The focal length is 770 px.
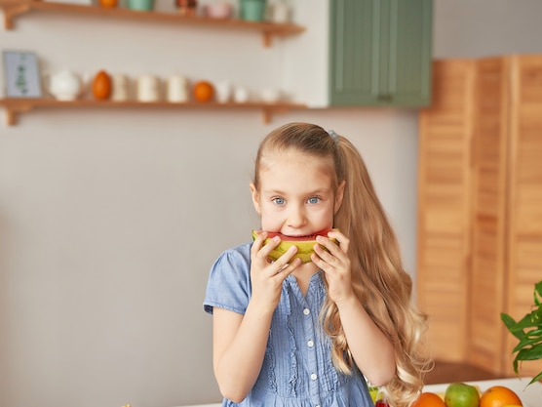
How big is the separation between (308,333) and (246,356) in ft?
0.58

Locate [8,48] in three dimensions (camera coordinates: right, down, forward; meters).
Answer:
(-1.18, -0.70, 3.45)

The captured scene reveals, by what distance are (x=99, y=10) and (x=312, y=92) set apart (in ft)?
4.05

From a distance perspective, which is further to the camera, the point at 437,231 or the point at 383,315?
the point at 437,231

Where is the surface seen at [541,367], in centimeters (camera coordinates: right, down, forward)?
(161, 97, 454)

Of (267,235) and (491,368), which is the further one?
(491,368)

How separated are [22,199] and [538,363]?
302 cm

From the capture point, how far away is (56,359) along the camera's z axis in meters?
3.71

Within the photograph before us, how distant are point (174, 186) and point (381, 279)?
2.44 m

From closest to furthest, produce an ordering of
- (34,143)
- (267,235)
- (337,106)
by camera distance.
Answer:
(267,235), (34,143), (337,106)

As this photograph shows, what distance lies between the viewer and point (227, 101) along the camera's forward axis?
155 inches

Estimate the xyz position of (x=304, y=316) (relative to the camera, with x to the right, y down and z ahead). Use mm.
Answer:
(69, 232, 1576)

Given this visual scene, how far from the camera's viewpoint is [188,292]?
4.05 metres

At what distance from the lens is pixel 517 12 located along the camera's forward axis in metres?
5.15

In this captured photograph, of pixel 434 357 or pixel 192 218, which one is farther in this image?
pixel 434 357

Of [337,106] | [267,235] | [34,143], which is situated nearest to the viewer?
[267,235]

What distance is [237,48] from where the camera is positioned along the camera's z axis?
4098 millimetres

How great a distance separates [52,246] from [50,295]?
23 centimetres

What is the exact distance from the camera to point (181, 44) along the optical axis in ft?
12.9

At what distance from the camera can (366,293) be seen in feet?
5.29

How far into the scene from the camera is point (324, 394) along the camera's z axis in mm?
1547

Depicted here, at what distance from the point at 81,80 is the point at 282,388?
243 cm

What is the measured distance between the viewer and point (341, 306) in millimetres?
1482
